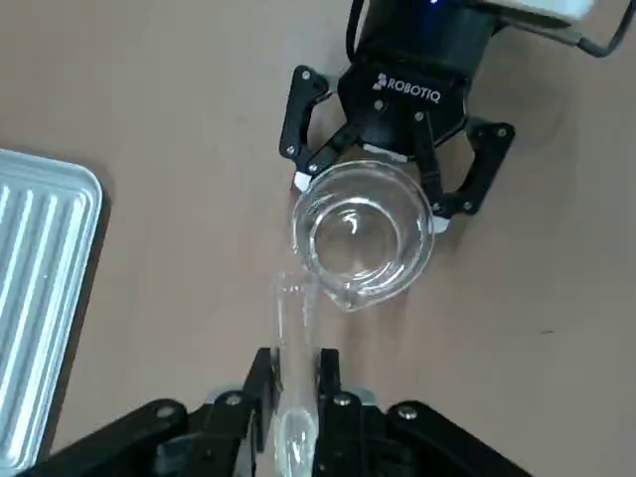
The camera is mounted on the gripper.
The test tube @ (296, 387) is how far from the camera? roughly 142 millimetres
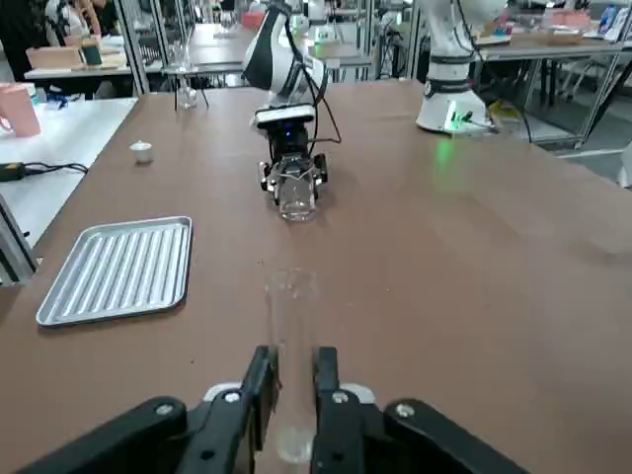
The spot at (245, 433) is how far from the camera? roughly 101 millimetres
